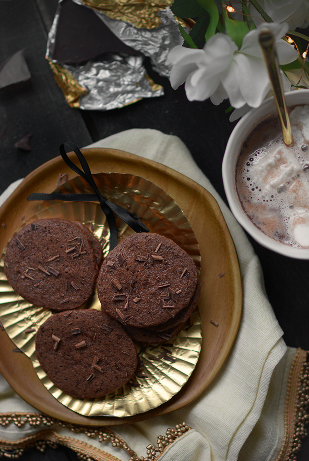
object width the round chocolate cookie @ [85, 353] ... 7 cm.
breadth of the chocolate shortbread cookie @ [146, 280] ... 7 cm.
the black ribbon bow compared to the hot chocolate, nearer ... The hot chocolate.
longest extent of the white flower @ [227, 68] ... 6 cm.
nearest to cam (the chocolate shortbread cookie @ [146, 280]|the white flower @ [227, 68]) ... The white flower.
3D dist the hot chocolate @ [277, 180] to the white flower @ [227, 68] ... 6 cm.
